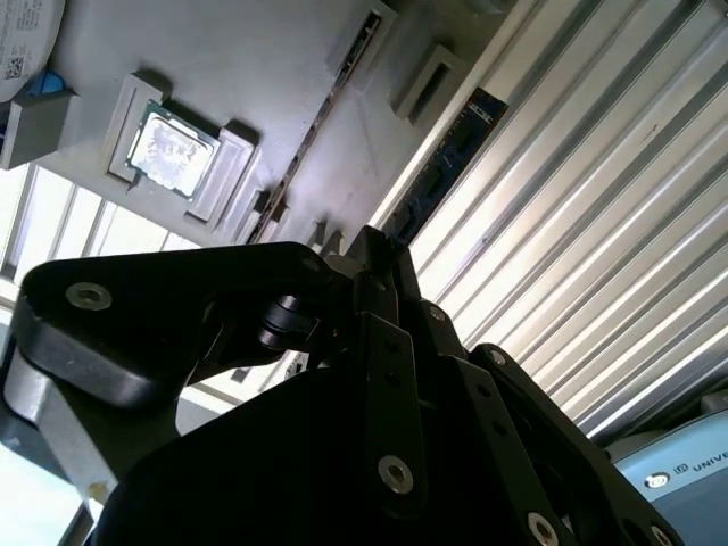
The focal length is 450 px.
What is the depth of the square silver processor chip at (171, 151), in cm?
20.8
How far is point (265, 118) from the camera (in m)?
0.222
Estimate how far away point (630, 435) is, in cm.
34.8
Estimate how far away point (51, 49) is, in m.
0.201
